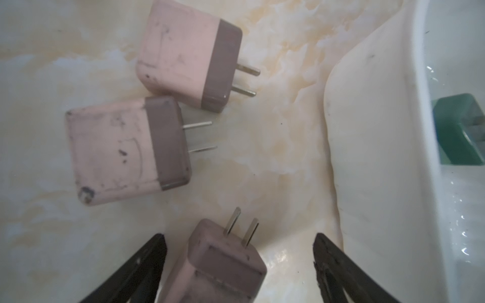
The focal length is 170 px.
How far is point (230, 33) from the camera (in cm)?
8.5
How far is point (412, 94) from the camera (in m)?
0.062
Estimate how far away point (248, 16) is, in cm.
11.7
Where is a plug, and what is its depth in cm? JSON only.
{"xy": [130, 152], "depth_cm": 7.2}
